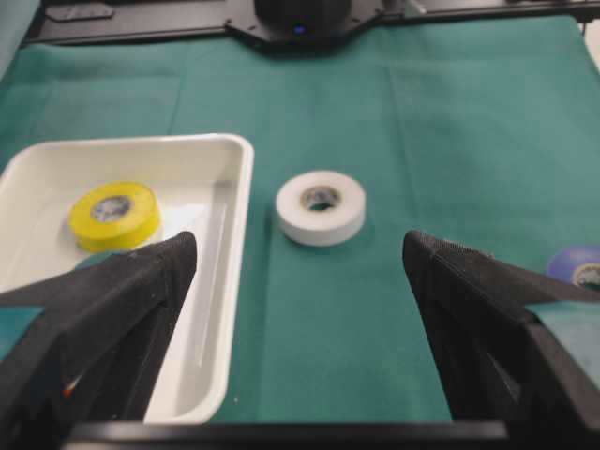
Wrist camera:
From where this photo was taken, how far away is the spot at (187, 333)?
44.4 cm

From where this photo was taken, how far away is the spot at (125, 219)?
50.7 cm

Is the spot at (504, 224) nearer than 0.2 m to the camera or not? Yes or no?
No

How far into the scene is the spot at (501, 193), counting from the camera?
53.3 cm

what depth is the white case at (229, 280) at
42.5 cm

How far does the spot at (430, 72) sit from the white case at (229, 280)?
39.1 cm

